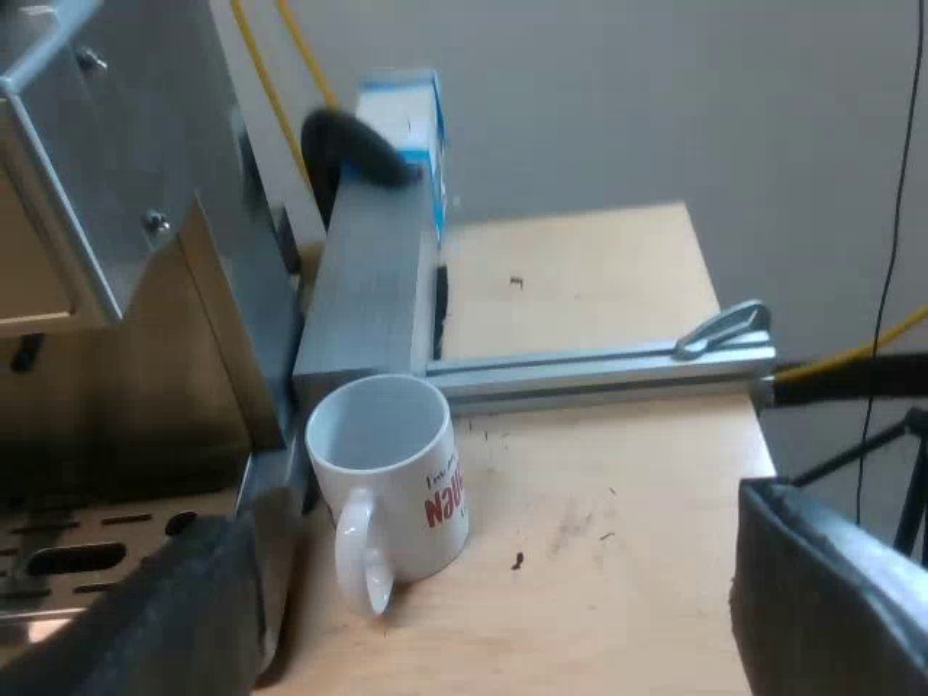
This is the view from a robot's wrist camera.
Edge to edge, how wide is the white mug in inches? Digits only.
3.0

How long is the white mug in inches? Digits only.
4.7

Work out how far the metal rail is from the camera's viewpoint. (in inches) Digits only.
23.8

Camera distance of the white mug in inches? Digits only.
18.1

